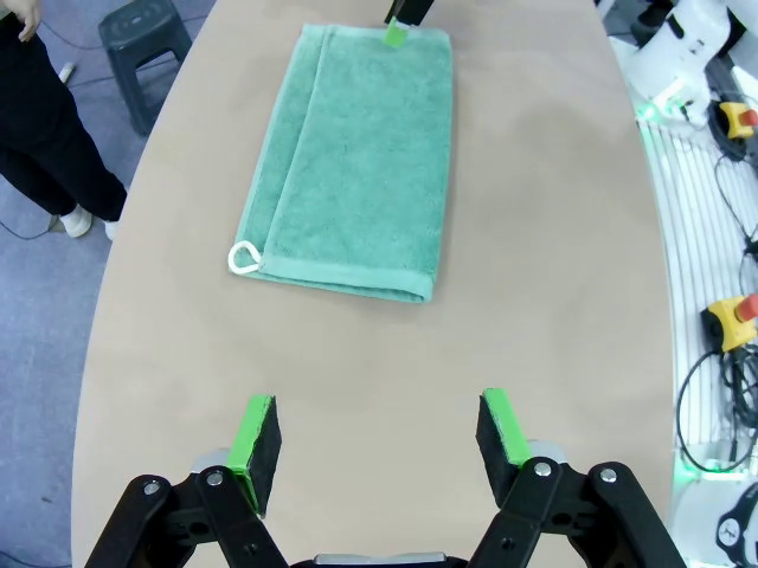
Question: Am I right that the towel at (349,165) is wider than 0.15 m?
Answer: Yes

Question: Quick one: depth of the towel at (349,165)? In m, please. No need to be exact.
Answer: 0.41

